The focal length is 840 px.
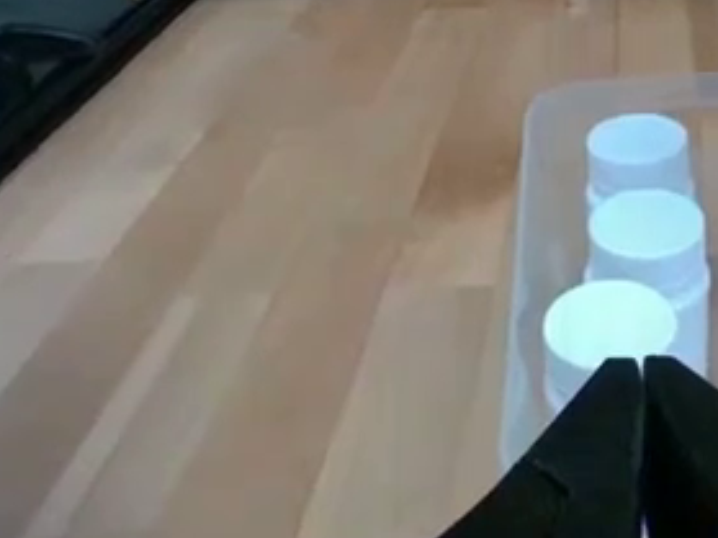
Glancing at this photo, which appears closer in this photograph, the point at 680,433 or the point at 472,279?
the point at 680,433

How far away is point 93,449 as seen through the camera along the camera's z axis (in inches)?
12.91

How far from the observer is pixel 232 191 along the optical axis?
17.91 inches

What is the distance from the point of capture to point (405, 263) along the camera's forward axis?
377 millimetres

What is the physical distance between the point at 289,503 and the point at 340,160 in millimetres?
219

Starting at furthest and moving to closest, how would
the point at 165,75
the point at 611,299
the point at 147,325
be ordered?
the point at 165,75, the point at 147,325, the point at 611,299

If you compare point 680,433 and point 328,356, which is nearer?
point 680,433

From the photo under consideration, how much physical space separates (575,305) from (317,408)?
4.96 inches

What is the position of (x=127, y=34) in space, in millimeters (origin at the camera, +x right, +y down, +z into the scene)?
(-157, -164, 627)

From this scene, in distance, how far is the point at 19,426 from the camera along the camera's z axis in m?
0.35

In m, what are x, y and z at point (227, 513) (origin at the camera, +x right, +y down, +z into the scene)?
(-0.041, 0.081, 0.291)

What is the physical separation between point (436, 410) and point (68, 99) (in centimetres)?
37.0

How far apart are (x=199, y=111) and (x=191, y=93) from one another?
0.03 meters

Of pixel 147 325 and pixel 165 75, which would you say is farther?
pixel 165 75

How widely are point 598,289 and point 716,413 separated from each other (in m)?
0.15

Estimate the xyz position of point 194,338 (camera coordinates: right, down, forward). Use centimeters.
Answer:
(-6.5, 2.9, 36.7)

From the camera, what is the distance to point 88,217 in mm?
461

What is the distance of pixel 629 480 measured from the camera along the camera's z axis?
6.9 centimetres

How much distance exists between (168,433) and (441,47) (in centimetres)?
33.0

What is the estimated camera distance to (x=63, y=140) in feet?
1.77

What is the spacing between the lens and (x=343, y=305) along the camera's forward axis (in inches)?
14.29

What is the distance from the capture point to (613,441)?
0.08m

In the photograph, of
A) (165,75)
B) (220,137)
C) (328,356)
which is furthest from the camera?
(165,75)
